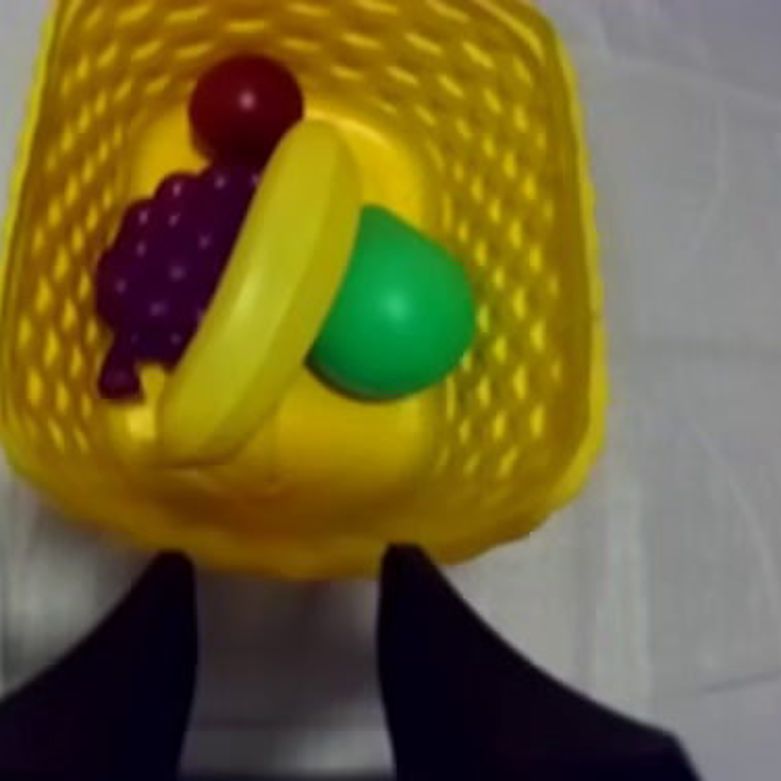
<question>If the hand sits mid-frame, which side of it, left or right, has less room to spare because of the banana?
(A) right (B) left</question>
<answer>B</answer>
<question>Looking at this photo directly, which side of the picture is the grapes @ (154, 260) on, left or right?
(A) right (B) left</question>
<answer>B</answer>
